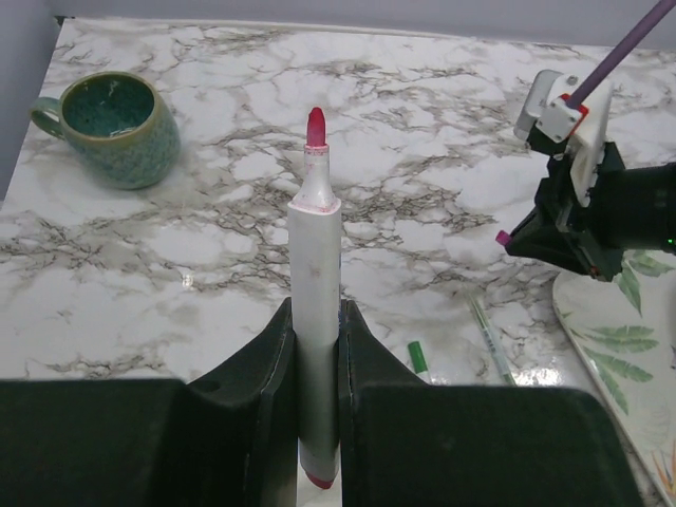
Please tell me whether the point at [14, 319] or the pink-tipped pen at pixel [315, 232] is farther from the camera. point at [14, 319]
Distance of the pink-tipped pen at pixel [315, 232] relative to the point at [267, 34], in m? 0.603
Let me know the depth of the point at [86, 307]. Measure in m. 0.397
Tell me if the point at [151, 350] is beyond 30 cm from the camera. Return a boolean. true
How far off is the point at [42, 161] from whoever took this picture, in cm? 46.3
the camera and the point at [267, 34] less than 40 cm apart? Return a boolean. false
